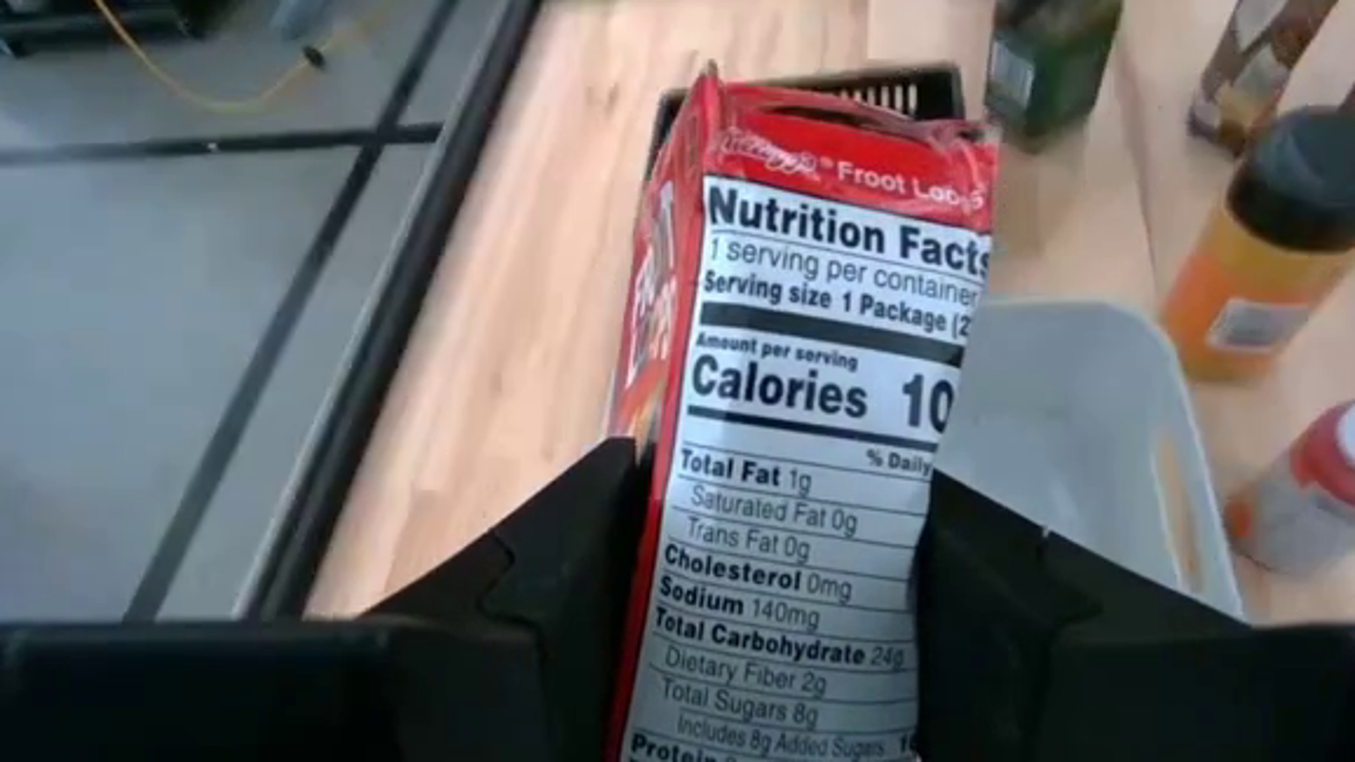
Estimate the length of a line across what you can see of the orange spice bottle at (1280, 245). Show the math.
Physical span: about 4.6 cm
Edge pixels: (1225, 202), (1332, 286)
Apparent span = sqrt((1332 - 1225)^2 + (286 - 202)^2) = 136 px
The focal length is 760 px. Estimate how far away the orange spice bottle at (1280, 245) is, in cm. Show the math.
Distance from the camera = focal length * physical span / apparent span = 760 * 4.6 / 136 = 25.7 cm
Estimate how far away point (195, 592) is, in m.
1.39
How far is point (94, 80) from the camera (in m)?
2.46
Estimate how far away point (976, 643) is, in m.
0.07
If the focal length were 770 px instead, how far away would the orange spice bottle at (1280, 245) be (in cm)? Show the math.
Distance from the camera = focal length * physical span / apparent span = 770 * 4.6 / 136 = 26.0 cm
